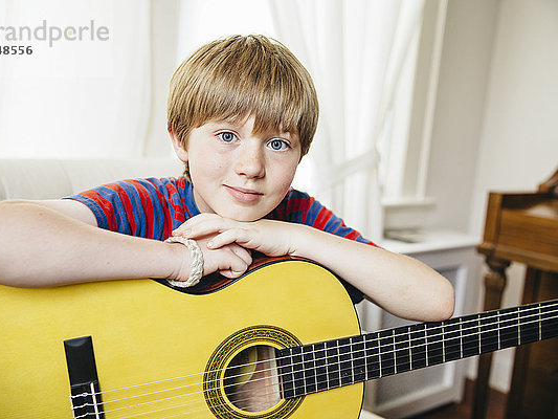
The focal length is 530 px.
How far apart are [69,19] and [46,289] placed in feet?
3.21

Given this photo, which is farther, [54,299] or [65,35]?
[65,35]

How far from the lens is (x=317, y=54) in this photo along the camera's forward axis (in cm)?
168

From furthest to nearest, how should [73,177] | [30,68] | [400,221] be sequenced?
[400,221], [30,68], [73,177]

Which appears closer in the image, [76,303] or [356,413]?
[76,303]

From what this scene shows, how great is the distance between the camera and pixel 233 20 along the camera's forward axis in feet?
5.68

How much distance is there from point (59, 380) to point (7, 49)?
0.98 metres

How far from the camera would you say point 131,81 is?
1.55m

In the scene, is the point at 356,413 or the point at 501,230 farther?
the point at 501,230

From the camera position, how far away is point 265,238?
2.92ft

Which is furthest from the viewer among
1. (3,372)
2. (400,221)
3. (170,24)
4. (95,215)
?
(400,221)

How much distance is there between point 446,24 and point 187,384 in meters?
1.97

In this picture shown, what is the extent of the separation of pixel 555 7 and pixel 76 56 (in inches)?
76.3

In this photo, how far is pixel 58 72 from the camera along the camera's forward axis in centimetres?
144

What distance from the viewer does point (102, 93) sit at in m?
1.53

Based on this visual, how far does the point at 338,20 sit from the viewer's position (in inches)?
67.0

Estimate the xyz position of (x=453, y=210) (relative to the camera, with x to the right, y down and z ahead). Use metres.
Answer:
(0.83, 0.00, 2.51)

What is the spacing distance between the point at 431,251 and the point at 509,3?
4.02ft

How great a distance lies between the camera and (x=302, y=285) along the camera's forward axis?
2.89 ft

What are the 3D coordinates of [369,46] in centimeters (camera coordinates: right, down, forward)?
(32, -57, 186)

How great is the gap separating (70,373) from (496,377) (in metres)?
2.34

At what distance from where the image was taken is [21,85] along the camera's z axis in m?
1.38

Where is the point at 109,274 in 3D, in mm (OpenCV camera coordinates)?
(-240, 93, 741)
